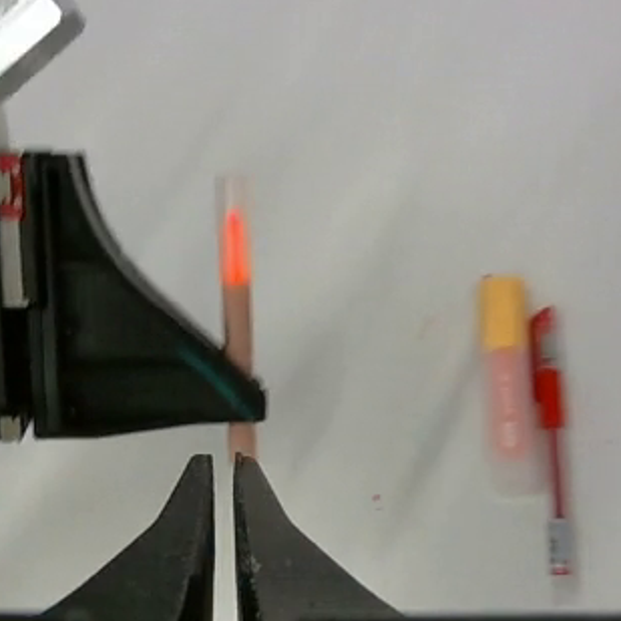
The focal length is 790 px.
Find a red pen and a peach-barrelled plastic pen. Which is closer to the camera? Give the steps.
Red pen: pixel (545, 356), depth ≈ 39.0 cm
Peach-barrelled plastic pen: pixel (232, 189), depth ≈ 53.0 cm
Compare the depths: 39.0 < 53.0
Answer: red pen
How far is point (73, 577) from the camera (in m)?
0.445
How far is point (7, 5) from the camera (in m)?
0.238
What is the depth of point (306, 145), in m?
0.522
